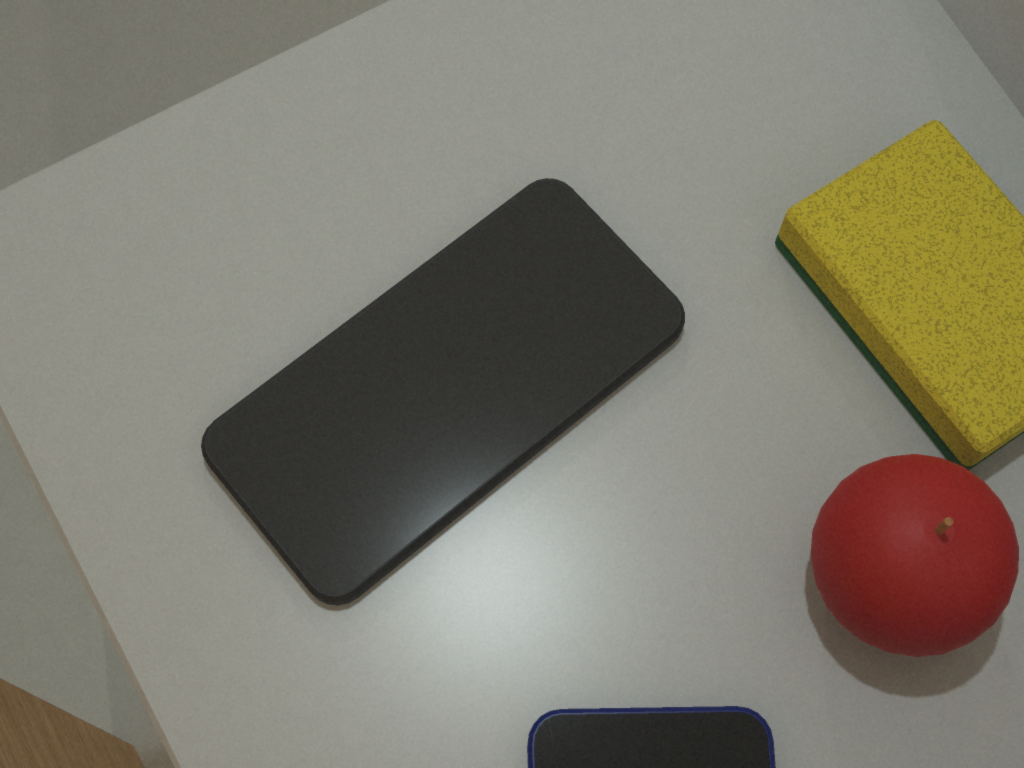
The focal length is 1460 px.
**How far does the camera sit from point (x=871, y=751) (cm)? Format: JSON**
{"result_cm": 45.5}

**Looking at this photo, what's the depth of point (x=920, y=307) (cm)? Format: JSON**
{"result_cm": 48.2}

**How far does the sponge at (x=924, y=285) sit from the phone at (x=441, y=389) (cm)? Format: JSON**
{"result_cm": 16.4}

**How far from point (x=395, y=762) is point (x=1007, y=237) (cm)? Format: JSON**
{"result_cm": 26.5}

